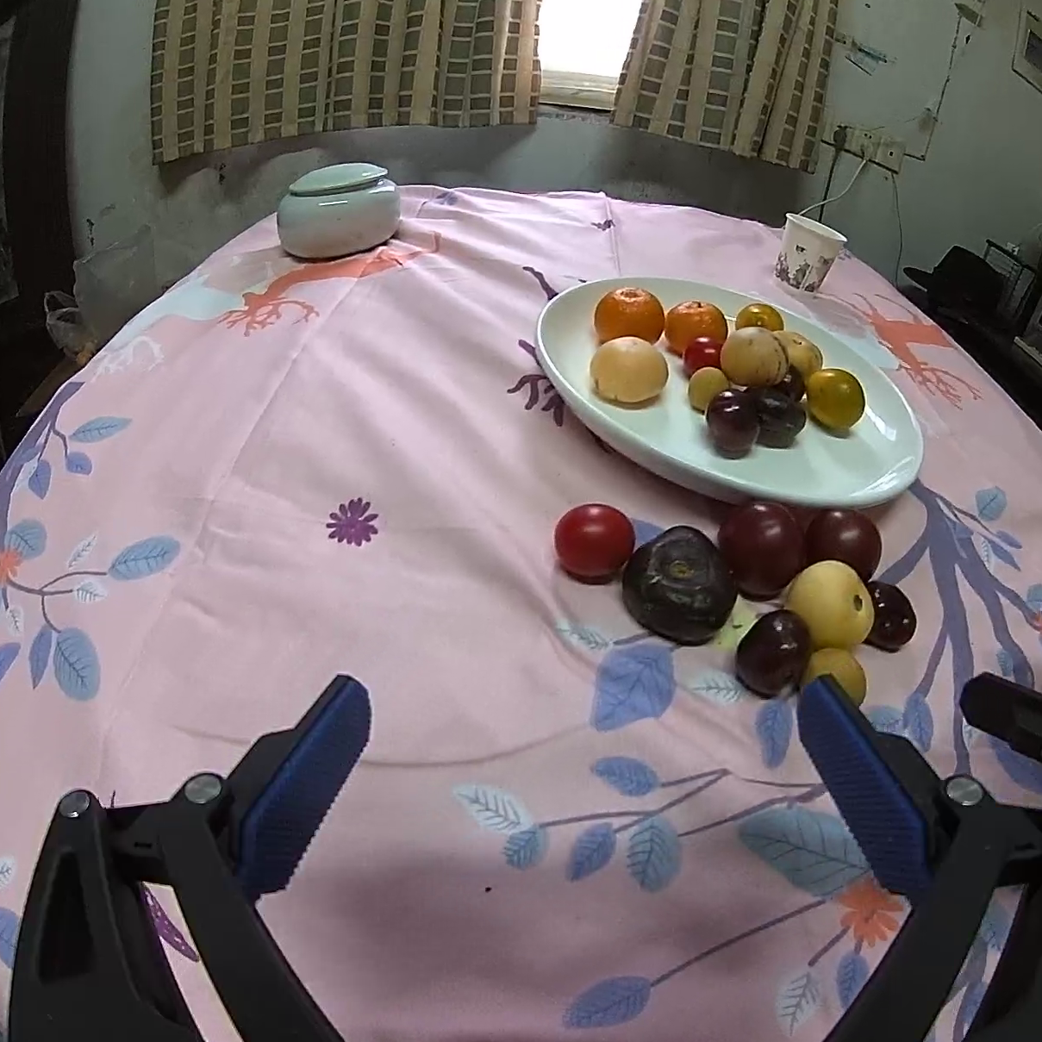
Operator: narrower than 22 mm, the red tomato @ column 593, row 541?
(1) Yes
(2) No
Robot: (2)
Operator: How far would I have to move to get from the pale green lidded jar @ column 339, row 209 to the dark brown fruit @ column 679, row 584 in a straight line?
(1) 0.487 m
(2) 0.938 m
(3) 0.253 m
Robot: (1)
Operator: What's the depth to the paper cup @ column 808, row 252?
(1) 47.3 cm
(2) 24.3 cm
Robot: (1)
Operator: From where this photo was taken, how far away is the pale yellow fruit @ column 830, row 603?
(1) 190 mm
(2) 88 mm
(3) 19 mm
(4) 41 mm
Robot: (1)
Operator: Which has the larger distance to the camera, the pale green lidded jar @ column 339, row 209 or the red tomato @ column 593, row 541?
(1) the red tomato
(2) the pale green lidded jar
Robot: (2)
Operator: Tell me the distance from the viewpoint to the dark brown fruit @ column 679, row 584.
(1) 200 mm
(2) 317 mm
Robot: (1)
